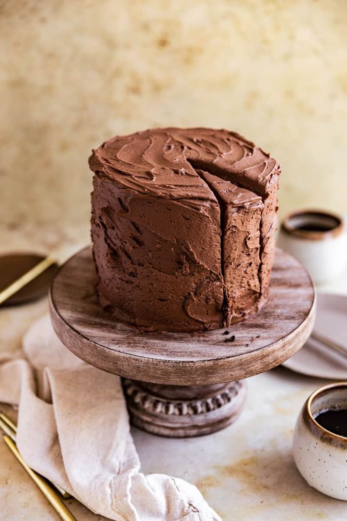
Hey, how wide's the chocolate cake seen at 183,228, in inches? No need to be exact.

6 in

